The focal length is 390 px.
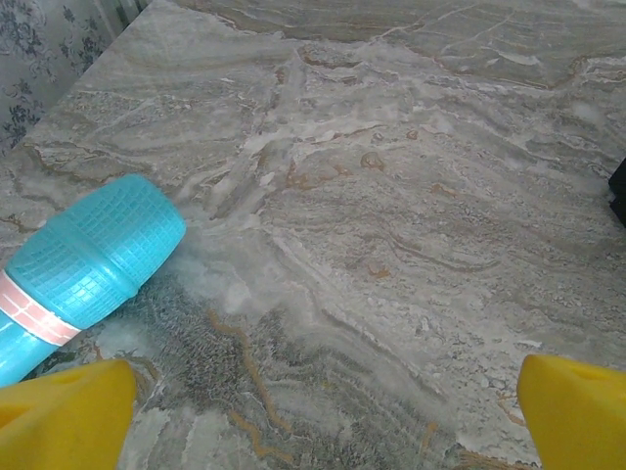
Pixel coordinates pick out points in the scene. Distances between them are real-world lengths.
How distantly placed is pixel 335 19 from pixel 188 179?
213 millimetres

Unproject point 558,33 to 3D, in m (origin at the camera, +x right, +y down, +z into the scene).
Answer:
(0.189, -0.158, 0.297)

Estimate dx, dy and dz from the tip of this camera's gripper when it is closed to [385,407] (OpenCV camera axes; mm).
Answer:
(24, 29, 49)

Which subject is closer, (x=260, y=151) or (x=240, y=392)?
(x=240, y=392)

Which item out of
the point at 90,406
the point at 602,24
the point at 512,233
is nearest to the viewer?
the point at 90,406

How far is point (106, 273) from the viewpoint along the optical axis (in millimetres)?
149

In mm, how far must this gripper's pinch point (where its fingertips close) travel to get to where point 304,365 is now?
64

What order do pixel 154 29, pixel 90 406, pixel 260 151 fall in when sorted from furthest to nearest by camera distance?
pixel 154 29, pixel 260 151, pixel 90 406

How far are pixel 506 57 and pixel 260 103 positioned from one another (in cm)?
18.4

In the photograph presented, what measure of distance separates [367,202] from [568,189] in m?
0.106

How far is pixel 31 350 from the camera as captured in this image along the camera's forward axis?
0.142 metres

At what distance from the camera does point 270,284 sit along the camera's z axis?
0.583 feet

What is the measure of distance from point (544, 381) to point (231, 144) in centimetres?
20.9

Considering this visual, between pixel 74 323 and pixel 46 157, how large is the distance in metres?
0.153

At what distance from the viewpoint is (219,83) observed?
0.284 metres

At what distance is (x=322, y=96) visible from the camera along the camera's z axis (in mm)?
266

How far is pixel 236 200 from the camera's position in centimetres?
21.1

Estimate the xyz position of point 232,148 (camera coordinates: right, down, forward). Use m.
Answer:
(-0.053, -0.054, 0.238)

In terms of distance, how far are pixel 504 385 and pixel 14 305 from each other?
0.599 feet

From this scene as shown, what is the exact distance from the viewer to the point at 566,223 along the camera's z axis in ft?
0.615

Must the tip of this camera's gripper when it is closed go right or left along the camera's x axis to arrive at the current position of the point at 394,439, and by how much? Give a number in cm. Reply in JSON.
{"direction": "right", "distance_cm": 2.6}

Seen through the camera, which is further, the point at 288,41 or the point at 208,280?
the point at 288,41

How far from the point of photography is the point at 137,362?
0.521 feet

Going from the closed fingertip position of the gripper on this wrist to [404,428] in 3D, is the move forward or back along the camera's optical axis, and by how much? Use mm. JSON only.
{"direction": "forward", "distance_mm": 45}

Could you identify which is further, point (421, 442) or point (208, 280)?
point (208, 280)

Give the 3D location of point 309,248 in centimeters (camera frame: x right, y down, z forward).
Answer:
(-0.4, 0.6, 18.9)

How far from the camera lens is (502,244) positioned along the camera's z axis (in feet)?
0.599
